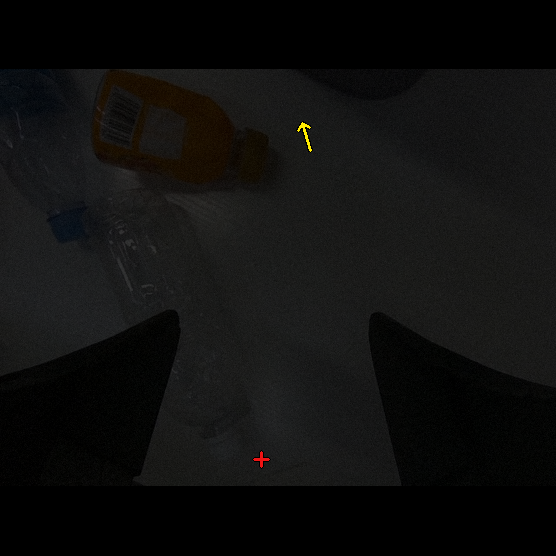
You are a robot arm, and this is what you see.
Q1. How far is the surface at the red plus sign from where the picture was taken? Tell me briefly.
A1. Roughly 0.299 meters from the viewpoint.

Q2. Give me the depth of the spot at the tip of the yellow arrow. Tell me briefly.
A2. Roughly 0.287 meters.

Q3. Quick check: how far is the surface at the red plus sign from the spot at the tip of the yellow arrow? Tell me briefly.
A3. ~0.294 meters

